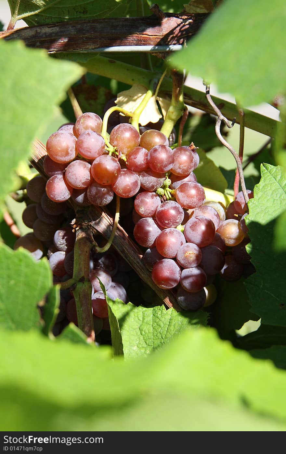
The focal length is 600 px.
Is the green stem at (167, 90) less than 20 centimetres away from where the picture was taken? no
How far would I have to move to get from the grape stem at (225, 141) to the individual grape at (61, 147) in a straight line? Reply in plain English. The vector from the grape stem at (225, 141) to the individual grape at (61, 147) has a length of 8.6 centimetres.
From the camera, how far is the individual grape at (61, 147)? Reply in plain English. By my estimate, the individual grape at (61, 147) is 30.3 centimetres from the camera.
